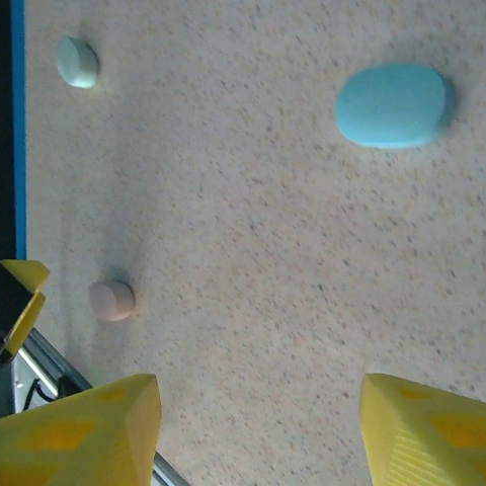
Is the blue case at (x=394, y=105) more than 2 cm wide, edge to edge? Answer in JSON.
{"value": true}
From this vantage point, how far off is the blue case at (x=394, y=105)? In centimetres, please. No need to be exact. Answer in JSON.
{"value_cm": 20}
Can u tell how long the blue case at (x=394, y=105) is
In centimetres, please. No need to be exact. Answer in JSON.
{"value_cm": 6}
